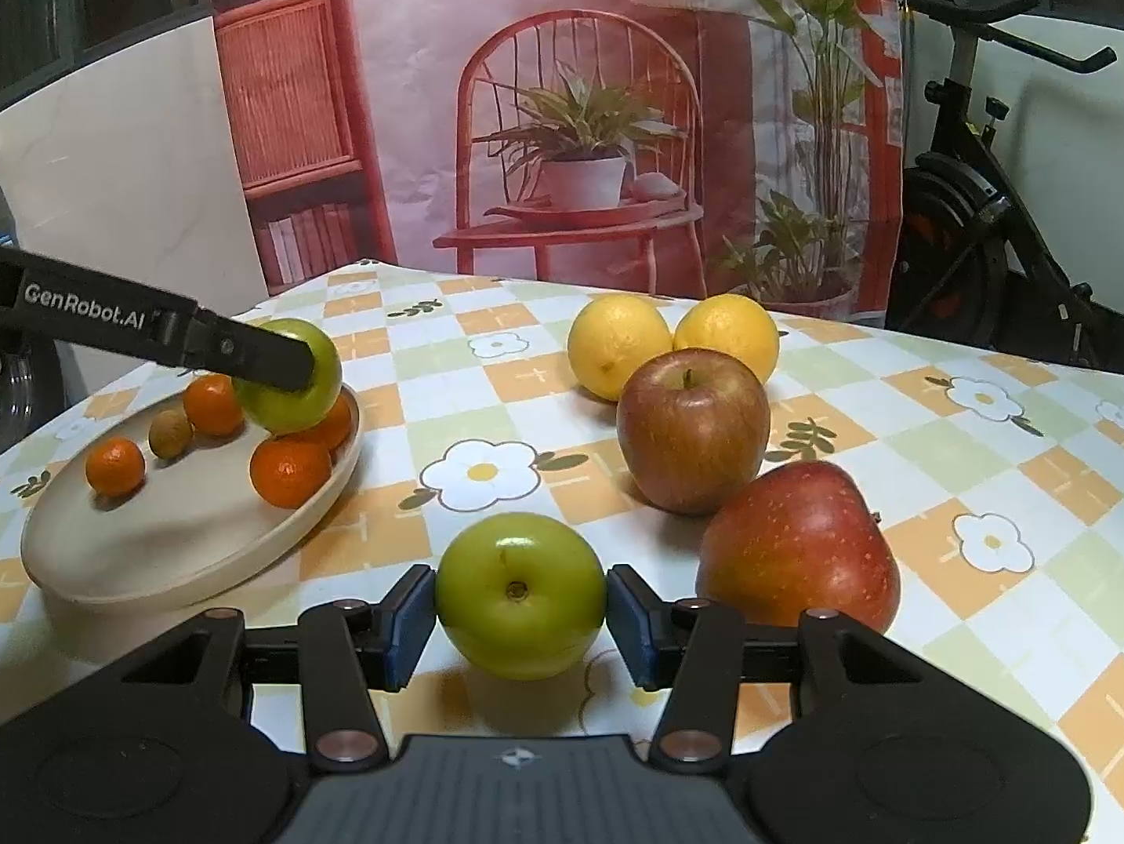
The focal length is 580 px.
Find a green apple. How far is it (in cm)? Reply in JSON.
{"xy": [519, 583], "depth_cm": 13.1}
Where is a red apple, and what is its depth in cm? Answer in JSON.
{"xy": [693, 409], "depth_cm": 20.2}
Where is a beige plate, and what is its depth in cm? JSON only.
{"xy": [197, 530], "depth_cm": 24.5}
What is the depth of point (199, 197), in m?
0.987
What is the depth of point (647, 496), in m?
0.227
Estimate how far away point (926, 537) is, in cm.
19.3
